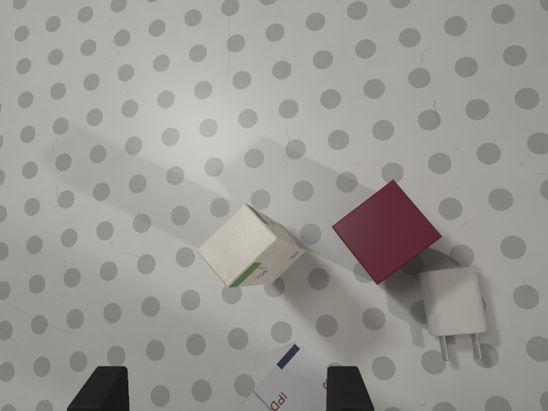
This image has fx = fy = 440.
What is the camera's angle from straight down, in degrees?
roughly 15 deg
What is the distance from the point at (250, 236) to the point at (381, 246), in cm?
roughly 7.6cm
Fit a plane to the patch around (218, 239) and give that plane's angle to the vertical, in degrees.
roughly 90 deg
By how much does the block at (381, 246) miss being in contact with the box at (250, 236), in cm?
roughly 2.5cm
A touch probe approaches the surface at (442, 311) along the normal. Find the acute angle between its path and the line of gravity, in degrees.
roughly 6 deg
